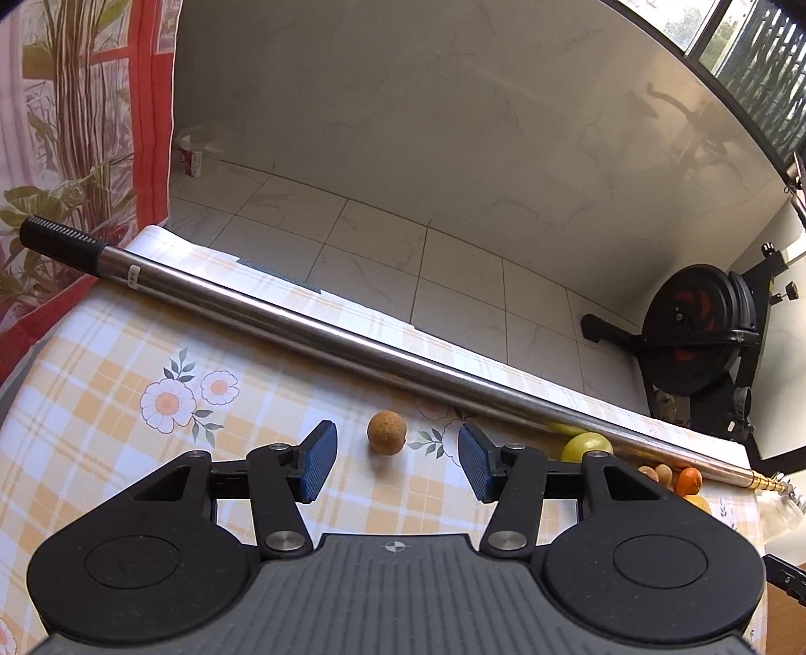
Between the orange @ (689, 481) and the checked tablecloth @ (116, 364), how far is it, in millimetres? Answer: 540mm
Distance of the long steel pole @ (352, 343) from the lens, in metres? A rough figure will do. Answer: 0.26m
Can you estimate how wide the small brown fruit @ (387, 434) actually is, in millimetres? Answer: 25mm
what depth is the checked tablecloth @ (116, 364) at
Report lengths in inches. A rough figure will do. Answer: 8in
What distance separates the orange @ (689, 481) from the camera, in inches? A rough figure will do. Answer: 12in
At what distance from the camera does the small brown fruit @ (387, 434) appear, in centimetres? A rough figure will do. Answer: 23cm
